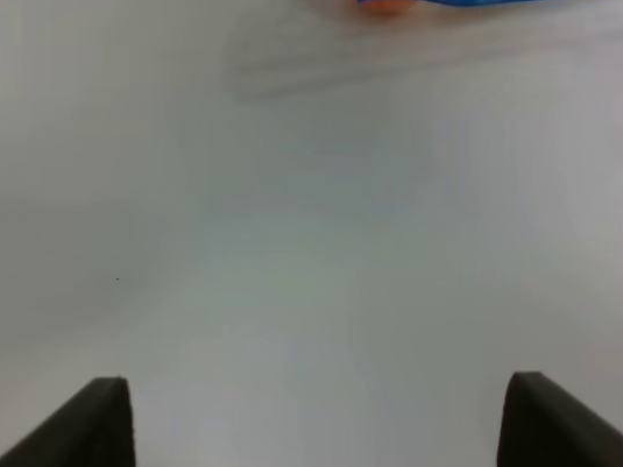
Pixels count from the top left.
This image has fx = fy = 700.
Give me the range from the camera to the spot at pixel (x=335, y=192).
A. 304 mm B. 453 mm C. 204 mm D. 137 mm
B. 453 mm
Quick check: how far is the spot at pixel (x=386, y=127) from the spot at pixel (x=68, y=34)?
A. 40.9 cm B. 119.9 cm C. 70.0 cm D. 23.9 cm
D. 23.9 cm
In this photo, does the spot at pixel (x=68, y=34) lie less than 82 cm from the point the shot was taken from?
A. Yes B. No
A. Yes
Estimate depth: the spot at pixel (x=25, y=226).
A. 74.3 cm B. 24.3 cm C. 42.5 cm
C. 42.5 cm
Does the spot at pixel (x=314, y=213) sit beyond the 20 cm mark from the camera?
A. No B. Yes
B. Yes
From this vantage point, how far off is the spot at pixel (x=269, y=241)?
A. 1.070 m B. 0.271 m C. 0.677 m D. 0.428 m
D. 0.428 m
